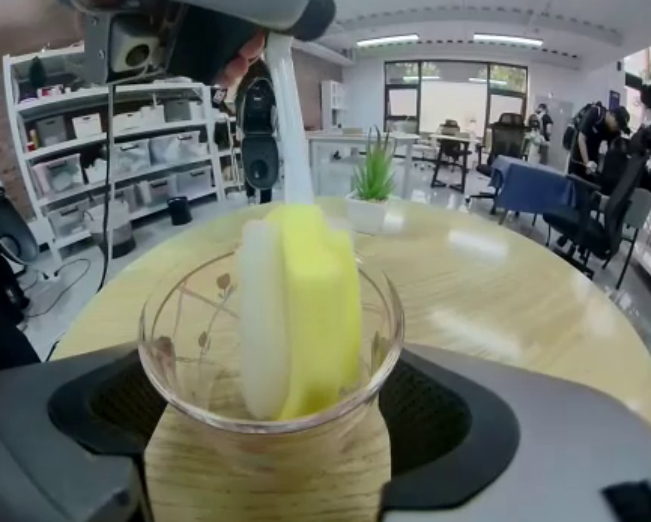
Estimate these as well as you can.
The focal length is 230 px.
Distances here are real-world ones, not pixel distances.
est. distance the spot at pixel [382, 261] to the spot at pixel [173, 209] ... 240.6 cm
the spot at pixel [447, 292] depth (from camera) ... 22.2 cm
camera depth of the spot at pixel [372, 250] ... 27.8 cm
